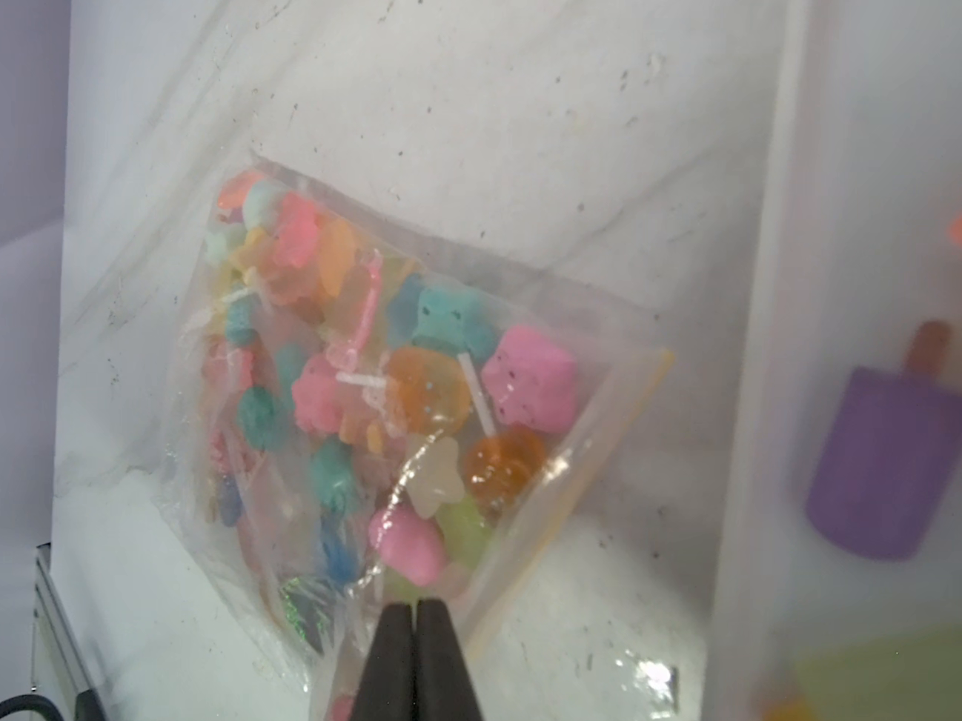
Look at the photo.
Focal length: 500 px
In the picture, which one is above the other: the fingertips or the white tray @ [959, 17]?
the white tray @ [959, 17]
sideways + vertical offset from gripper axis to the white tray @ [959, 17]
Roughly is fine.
8 centimeters to the right; 10 centimeters up
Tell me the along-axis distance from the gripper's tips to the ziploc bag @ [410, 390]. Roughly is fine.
6 centimeters
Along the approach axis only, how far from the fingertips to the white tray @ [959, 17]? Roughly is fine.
2 centimeters
